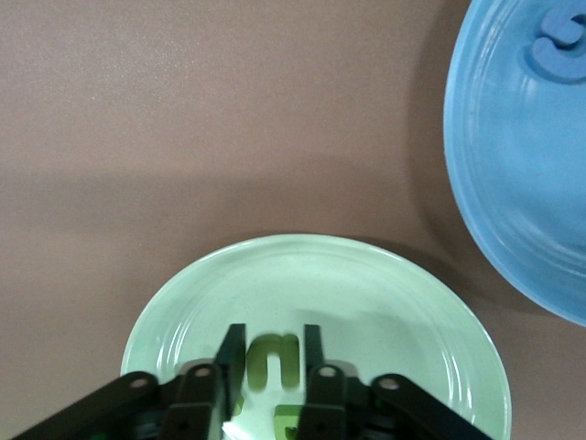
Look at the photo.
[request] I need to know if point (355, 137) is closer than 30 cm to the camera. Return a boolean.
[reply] true
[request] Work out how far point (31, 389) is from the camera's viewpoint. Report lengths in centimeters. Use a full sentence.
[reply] Measured from the camera, point (31, 389) is 22.8 cm away.
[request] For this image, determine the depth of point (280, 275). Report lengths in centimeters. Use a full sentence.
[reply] Seen from the camera, point (280, 275) lies at a depth of 18.6 cm.
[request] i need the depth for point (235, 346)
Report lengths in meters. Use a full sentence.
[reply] Measured from the camera, point (235, 346) is 0.141 m away.
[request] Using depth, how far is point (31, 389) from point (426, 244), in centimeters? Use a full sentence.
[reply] The Euclidean distance from point (31, 389) to point (426, 244) measures 26.0 cm.
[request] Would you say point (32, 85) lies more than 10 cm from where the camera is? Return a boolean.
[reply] true
